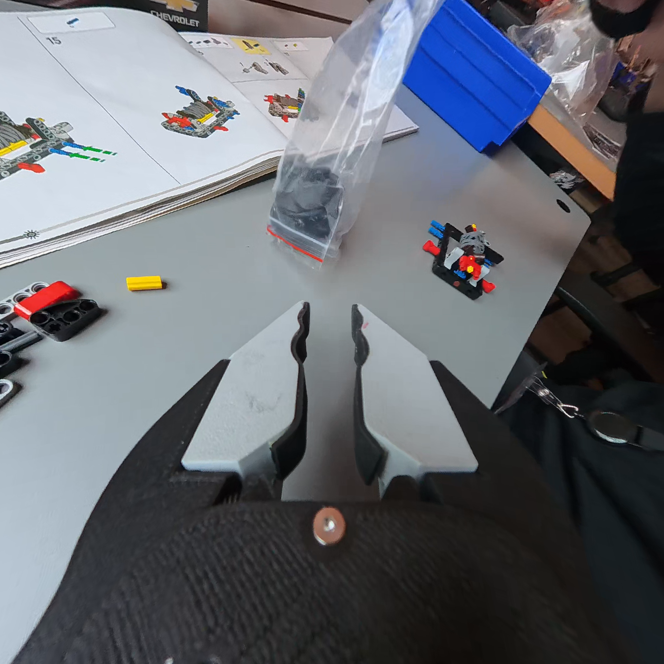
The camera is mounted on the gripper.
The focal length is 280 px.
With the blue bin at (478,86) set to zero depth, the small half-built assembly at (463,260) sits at -6.7 in.
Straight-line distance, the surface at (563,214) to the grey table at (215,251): 24.6 in.
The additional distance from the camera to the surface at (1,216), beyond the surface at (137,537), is 3.7 in.
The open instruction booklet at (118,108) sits 8.1 in from the camera.
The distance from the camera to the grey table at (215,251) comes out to 7.5 in.
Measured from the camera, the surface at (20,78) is 7.4 in away.
